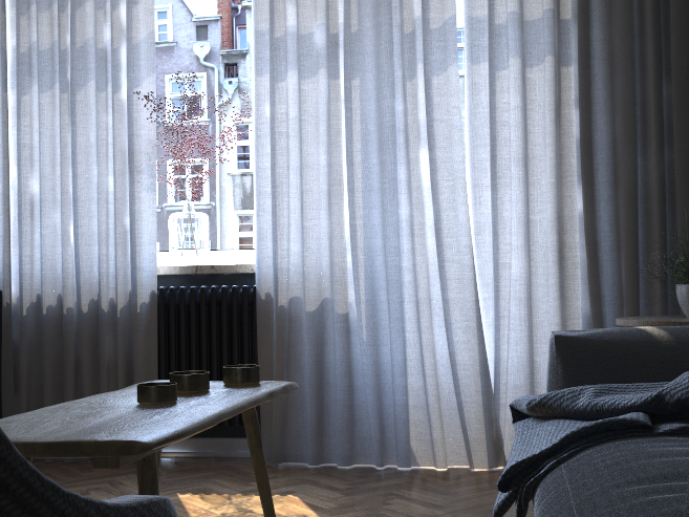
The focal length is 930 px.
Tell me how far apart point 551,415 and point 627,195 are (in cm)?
163

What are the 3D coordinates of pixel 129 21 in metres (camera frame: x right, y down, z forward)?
(-0.91, -1.00, 3.98)

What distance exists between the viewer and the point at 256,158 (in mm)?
3900

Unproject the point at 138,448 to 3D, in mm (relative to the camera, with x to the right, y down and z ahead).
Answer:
(-248, 229, 1127)

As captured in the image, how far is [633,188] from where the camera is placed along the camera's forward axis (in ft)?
11.7

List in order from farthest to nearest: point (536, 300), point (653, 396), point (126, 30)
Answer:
1. point (126, 30)
2. point (536, 300)
3. point (653, 396)

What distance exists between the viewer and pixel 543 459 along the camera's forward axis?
1.91 metres

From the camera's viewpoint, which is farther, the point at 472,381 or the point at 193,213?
the point at 193,213

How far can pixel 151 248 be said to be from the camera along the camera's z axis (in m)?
3.99

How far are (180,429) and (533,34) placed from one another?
112 inches

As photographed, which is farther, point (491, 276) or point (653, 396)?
point (491, 276)

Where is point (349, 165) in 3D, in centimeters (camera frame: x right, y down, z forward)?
(2, -38, 378)

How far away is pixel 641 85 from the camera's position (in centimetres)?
362

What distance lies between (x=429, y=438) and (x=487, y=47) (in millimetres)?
1586

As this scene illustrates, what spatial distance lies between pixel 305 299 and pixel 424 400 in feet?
2.07

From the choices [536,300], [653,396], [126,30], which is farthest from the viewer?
[126,30]

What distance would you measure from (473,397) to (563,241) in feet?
2.33

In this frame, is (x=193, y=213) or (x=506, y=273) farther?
(x=193, y=213)

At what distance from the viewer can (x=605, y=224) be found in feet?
11.9

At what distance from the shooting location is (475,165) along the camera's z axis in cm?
373

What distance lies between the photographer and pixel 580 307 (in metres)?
3.61

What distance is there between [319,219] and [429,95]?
0.67m

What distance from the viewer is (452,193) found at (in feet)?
12.1
